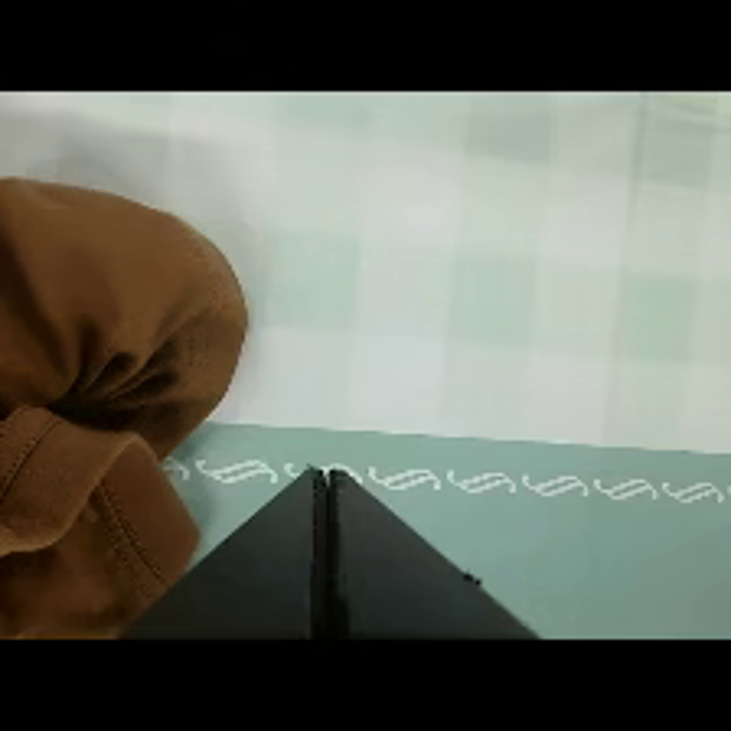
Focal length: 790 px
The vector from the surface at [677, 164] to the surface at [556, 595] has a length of 19.6 cm.
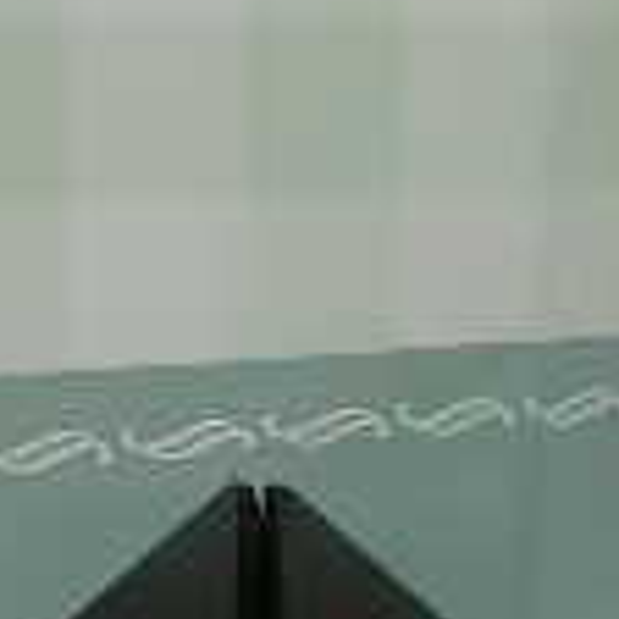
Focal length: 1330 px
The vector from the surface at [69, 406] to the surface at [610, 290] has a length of 13.9 cm.
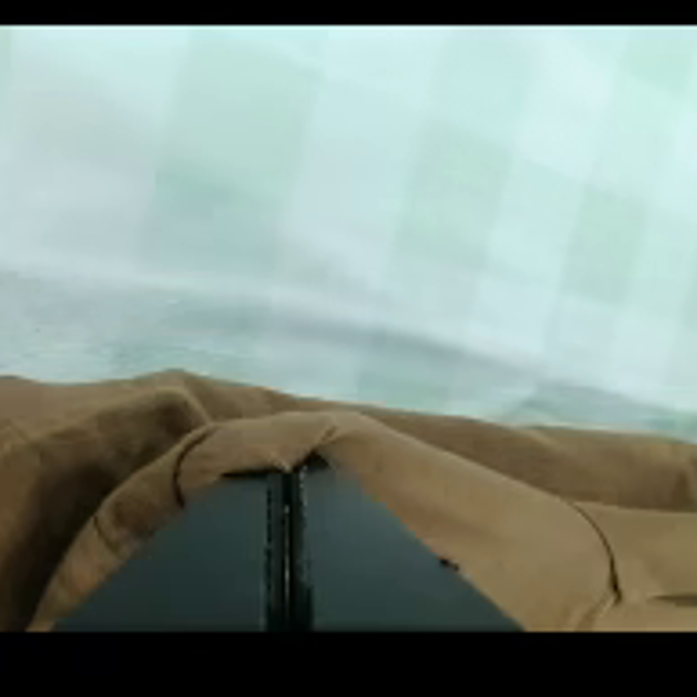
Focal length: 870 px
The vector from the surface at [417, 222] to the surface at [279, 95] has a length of 6.0 cm.
